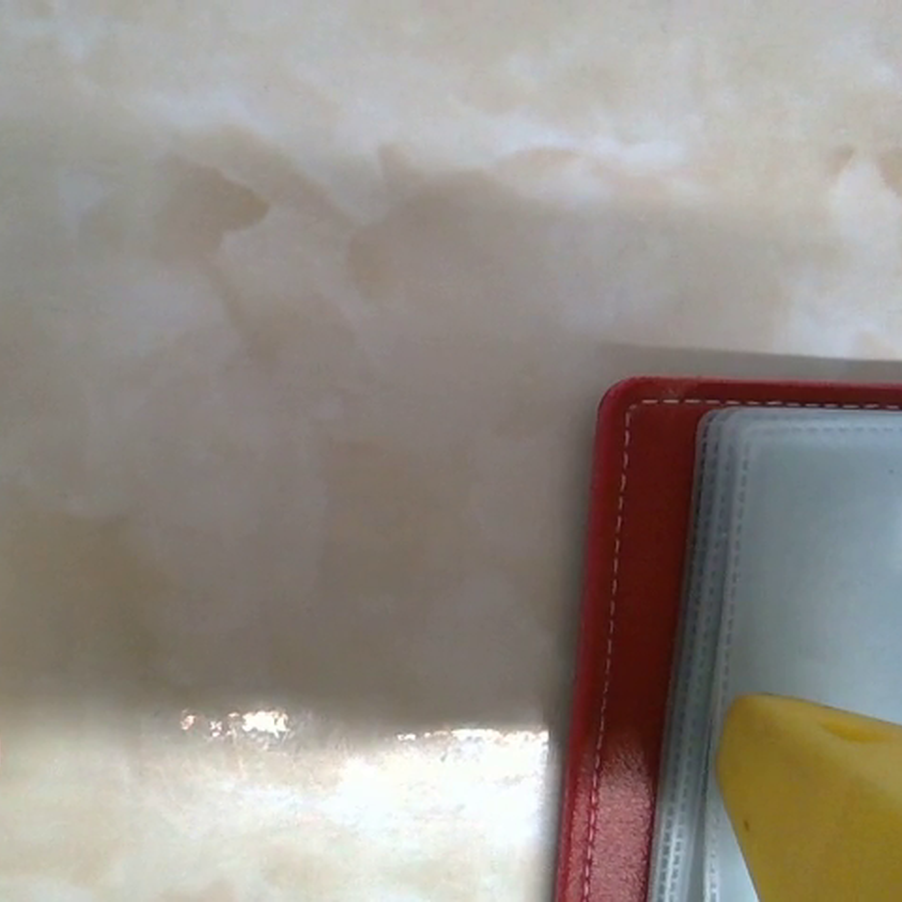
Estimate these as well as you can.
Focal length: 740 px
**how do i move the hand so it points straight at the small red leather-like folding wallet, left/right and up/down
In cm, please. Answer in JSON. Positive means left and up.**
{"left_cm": -3.9, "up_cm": 3.3}

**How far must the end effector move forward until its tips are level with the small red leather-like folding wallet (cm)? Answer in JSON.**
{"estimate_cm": 2.2}

